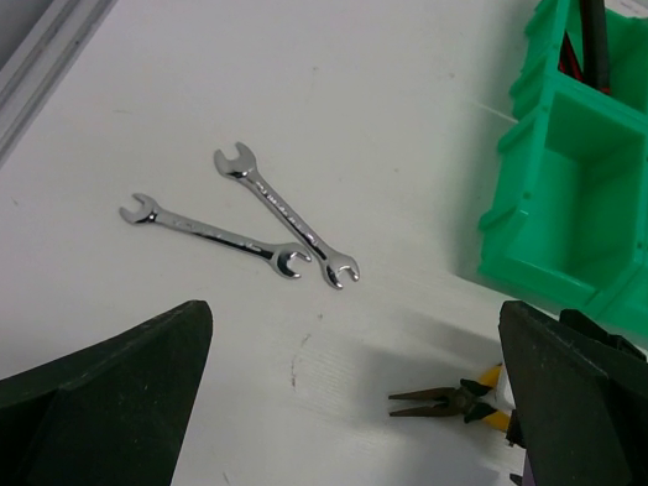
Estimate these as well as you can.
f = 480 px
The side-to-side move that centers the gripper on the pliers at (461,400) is 78 millimetres right.
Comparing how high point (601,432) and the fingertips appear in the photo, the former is lower.
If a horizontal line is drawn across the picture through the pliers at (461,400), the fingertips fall above it.
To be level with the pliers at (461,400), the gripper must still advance 76 millimetres.
